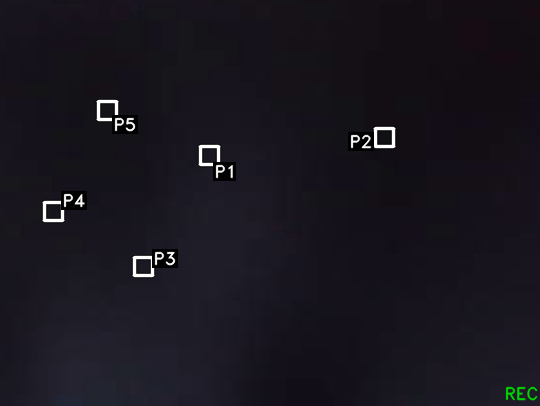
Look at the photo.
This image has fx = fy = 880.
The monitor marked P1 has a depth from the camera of 12.7 inches.
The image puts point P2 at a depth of 11.9 inches.
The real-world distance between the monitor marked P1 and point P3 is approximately 2.1 inches.
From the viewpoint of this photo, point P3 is 13.4 inches away.
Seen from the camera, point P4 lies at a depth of 13.6 inches.
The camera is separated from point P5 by 12.9 inches.
